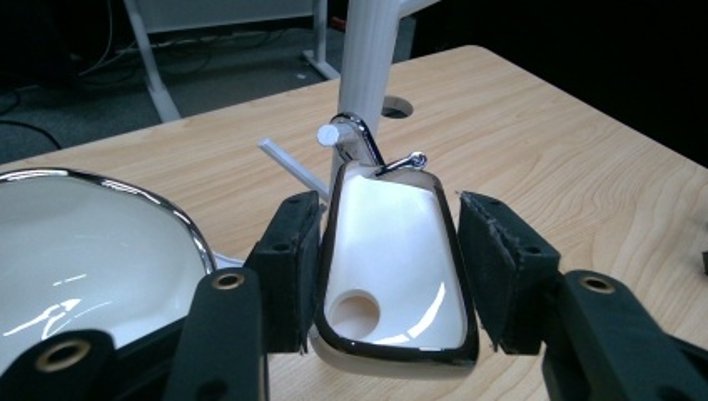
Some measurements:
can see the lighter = No.
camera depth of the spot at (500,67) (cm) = 54.1
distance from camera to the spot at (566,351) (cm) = 6.5
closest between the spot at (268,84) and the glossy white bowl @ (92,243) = glossy white bowl @ (92,243)
